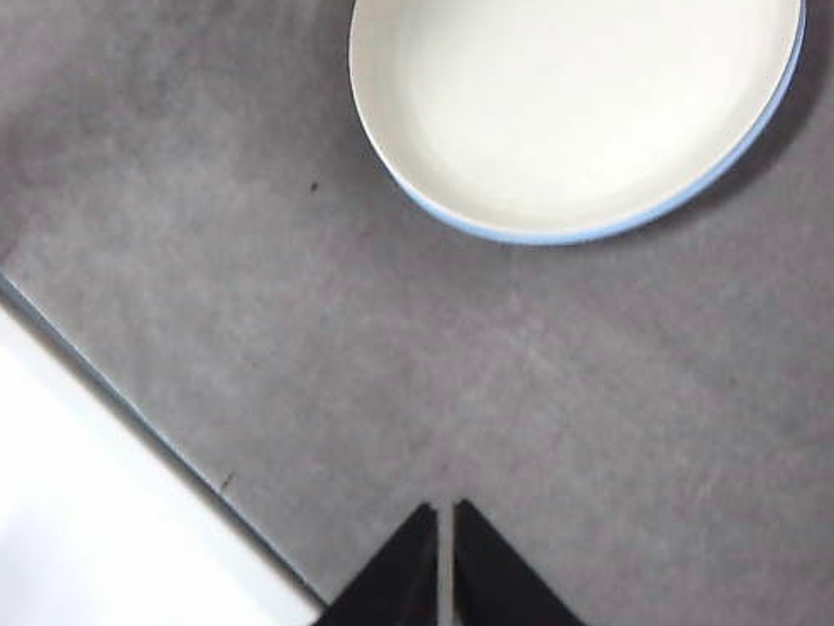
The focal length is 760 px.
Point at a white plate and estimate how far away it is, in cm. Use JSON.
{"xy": [554, 92], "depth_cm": 36.3}
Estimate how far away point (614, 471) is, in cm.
31.6
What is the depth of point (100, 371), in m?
0.423
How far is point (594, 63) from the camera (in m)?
0.358
